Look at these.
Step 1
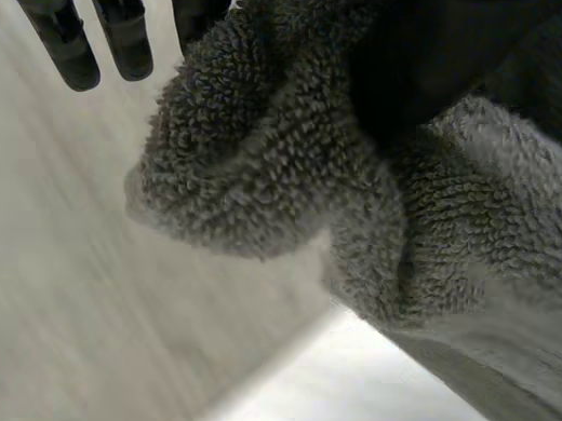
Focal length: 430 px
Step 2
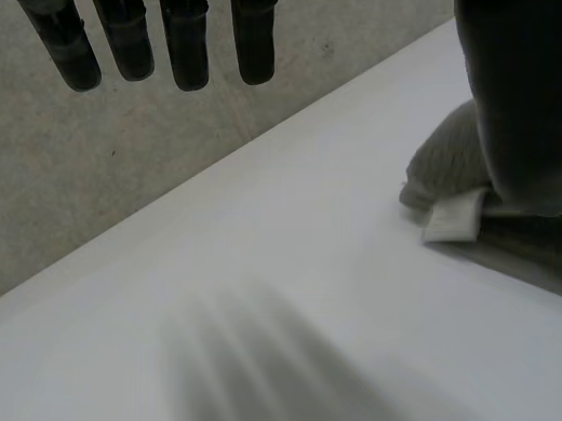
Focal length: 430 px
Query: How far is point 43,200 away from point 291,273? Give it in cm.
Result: 43.6 cm
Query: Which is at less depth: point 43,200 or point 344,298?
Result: point 344,298
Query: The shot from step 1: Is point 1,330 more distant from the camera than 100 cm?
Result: no
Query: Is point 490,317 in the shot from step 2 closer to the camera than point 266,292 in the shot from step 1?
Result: yes
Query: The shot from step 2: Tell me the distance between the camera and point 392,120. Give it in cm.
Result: 60.1 cm
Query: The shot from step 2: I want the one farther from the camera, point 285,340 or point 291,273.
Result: point 291,273
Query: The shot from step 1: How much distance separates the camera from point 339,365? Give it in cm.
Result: 57.5 cm
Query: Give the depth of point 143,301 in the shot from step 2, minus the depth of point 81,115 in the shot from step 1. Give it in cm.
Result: -10.8 cm
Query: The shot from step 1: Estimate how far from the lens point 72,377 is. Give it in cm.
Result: 50.9 cm
